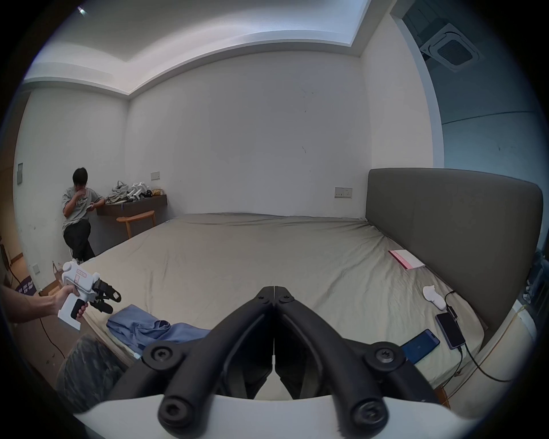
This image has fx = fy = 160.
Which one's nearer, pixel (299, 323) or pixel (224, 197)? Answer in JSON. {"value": "pixel (299, 323)"}
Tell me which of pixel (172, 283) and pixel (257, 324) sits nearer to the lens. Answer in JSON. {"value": "pixel (257, 324)"}
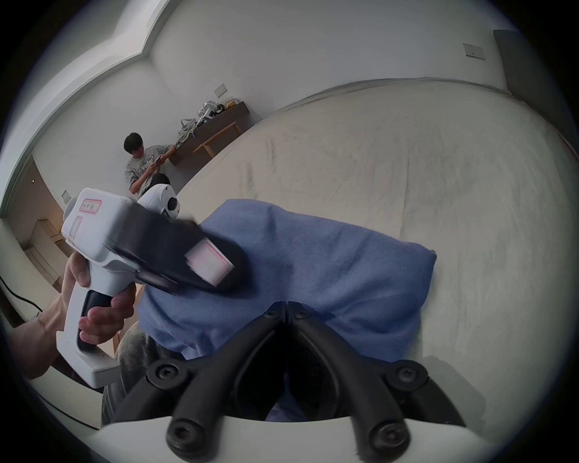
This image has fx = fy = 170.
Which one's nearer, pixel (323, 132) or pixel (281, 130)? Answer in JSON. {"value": "pixel (323, 132)"}
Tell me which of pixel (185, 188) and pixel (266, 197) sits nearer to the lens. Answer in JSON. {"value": "pixel (266, 197)"}
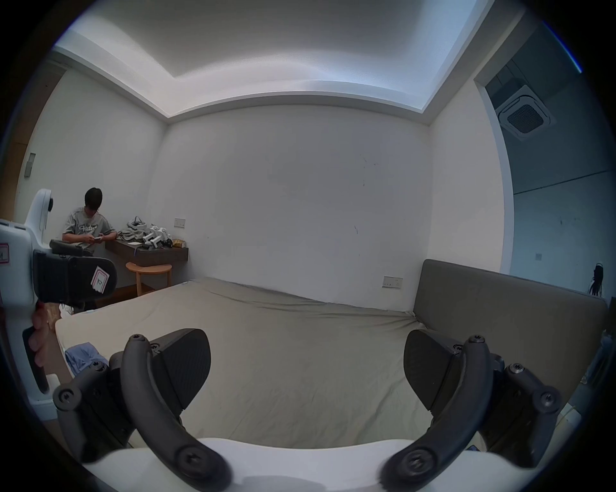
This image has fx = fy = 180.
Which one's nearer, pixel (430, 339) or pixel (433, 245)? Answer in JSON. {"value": "pixel (430, 339)"}
